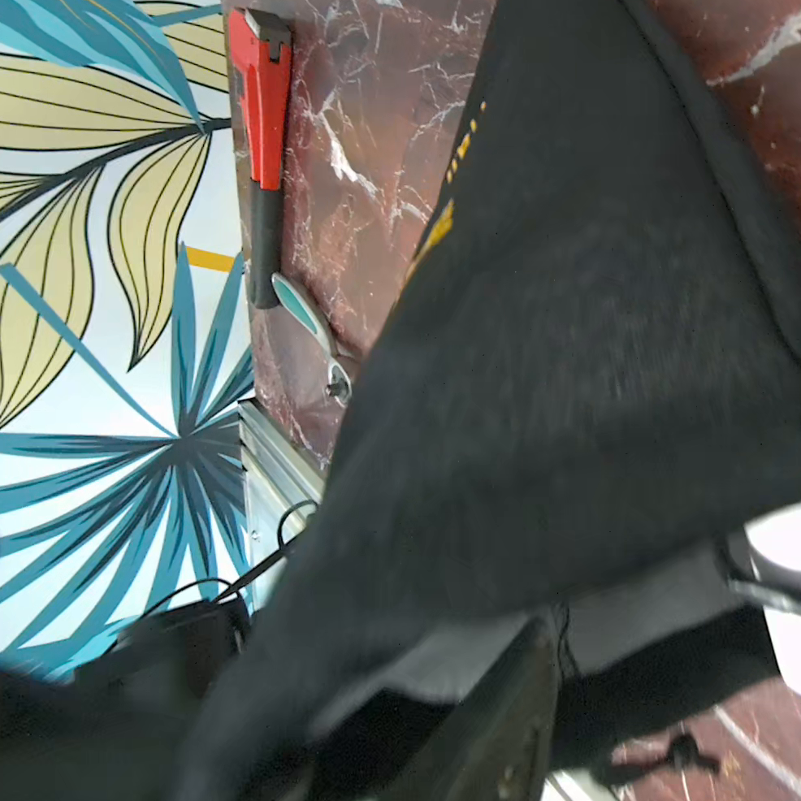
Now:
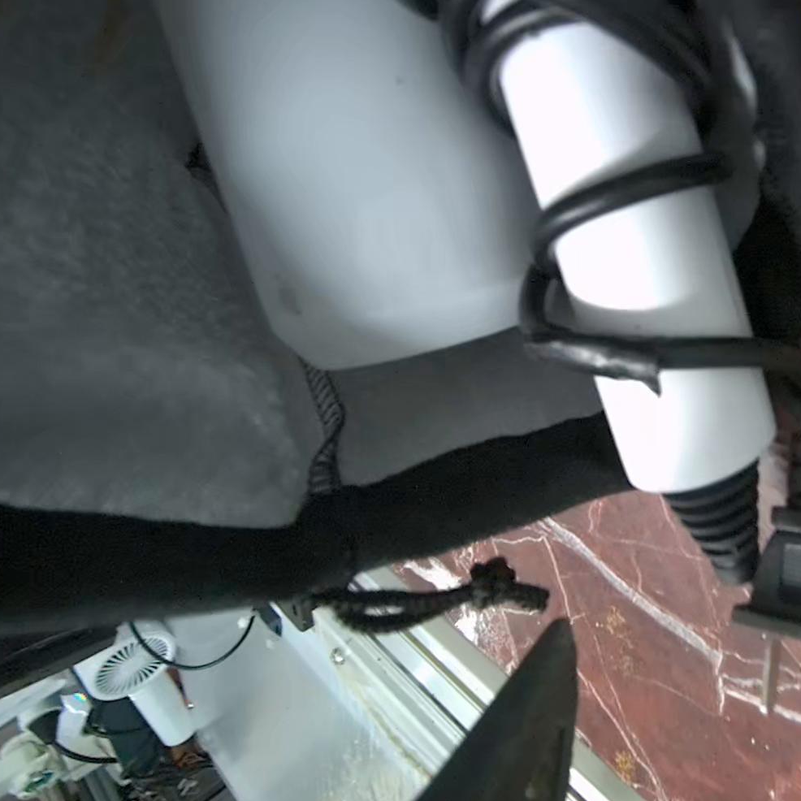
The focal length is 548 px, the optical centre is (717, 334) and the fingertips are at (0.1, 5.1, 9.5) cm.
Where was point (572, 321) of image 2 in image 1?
[756, 567]
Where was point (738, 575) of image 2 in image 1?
out of view
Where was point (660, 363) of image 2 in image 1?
out of view
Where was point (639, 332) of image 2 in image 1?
out of view
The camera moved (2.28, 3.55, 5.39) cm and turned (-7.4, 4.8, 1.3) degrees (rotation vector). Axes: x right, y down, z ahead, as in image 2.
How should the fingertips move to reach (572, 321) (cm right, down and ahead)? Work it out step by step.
Match in image 1: (756, 567)
Lens distortion: small, but non-square pixels can throw off triangulation
Depth ≈ 9.9 cm
Right of the camera = (x − centre x) × depth / focal length = (572 − 717) × 9.9 / 548 = -2.6 cm
Down from the camera = (y − centre y) × depth / focal length = (321 − 334) × 9.9 / 548 = -0.2 cm
From the fingertips = (right, down, depth) − fingertips = (-2.6, -0.2, 9.9) − (0.1, 5.1, 9.5) = (-2.7, -5.3, 0.4) cm
Between the fingers? no
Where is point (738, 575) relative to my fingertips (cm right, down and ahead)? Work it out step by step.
Match in image 1: out of view, so can't triangulate
Depth ≈ 12.2 cm
Right of the camera ≈ 0.5 cm
Down from the camera ≈ 5.0 cm
From the fingertips = (right, down, depth) − fingertips = (0.5, 5.0, 12.2) − (0.1, 5.1, 9.5) = (0.4, -0.1, 2.7) cm
Between the fingers? no
